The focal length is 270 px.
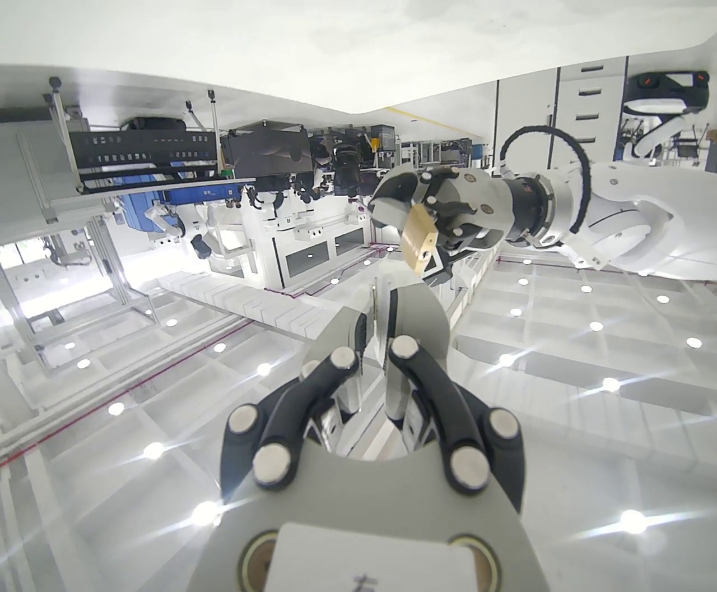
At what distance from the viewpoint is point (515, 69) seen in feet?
1.46

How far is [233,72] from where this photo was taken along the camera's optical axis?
1.057 ft

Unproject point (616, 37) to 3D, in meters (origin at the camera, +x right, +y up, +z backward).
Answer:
(0.327, 0.336, -0.329)

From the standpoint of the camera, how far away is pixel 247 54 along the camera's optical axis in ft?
0.94

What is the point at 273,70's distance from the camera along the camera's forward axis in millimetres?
340

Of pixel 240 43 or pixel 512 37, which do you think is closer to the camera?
pixel 240 43

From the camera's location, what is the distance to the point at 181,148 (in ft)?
7.04

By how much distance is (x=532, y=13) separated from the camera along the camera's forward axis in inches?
10.56

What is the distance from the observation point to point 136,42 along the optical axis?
0.22 m

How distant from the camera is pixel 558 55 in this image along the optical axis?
1.282ft

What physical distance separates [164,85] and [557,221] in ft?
8.61

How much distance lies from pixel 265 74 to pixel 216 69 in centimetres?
6.4

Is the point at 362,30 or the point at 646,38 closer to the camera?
the point at 362,30

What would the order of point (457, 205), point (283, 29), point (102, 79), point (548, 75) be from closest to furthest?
point (457, 205) < point (283, 29) < point (102, 79) < point (548, 75)

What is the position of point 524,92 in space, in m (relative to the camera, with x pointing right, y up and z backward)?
(1.109, 1.414, -1.920)

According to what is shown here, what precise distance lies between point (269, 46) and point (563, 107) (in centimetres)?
231.3

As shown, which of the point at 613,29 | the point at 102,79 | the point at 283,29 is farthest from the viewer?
the point at 102,79

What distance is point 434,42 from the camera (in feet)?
1.06

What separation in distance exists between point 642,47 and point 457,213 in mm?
467

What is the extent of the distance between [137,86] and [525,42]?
8.220ft

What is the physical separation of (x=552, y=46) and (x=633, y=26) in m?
0.10

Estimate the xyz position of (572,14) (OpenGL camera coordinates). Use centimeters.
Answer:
(21.8, 29.9, -27.0)
